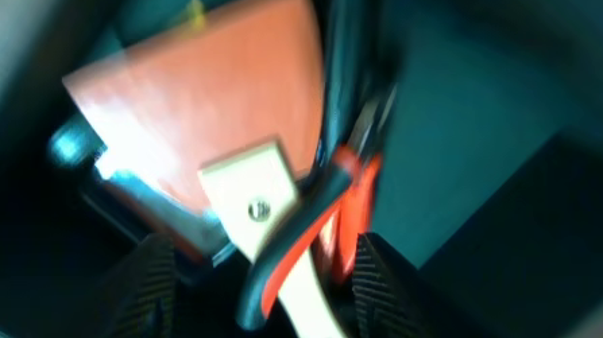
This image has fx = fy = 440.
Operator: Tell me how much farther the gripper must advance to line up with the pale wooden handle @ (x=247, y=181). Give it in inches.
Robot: Approx. 3.0 in.
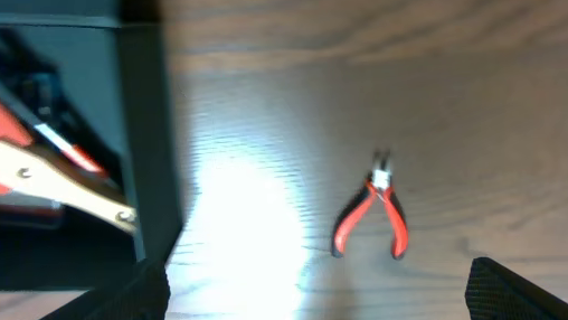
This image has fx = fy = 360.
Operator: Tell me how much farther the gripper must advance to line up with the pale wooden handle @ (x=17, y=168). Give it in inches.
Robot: Approx. 6.4 in.
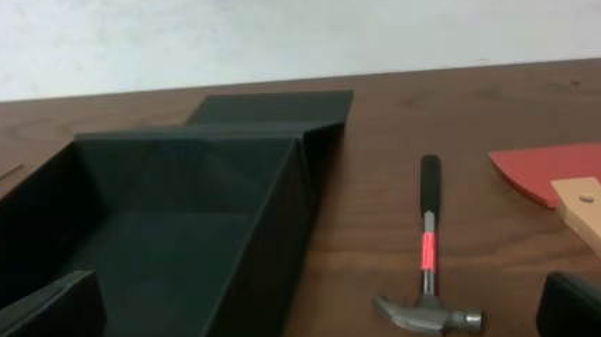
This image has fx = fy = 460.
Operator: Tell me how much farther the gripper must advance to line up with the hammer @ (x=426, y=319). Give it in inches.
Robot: Approx. 5.1 in.
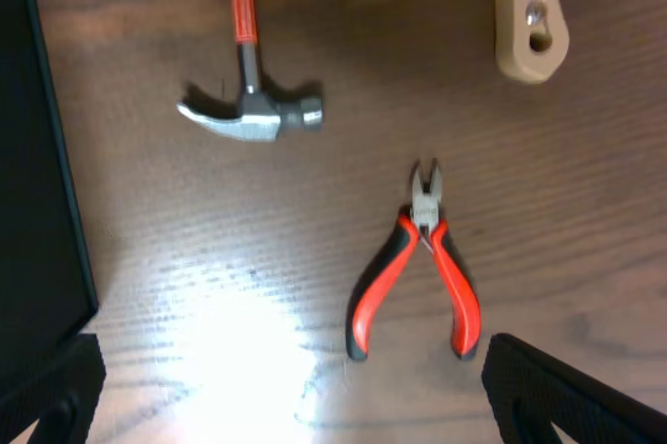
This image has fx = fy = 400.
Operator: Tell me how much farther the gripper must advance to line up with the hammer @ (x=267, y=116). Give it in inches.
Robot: Approx. 4.5 in.
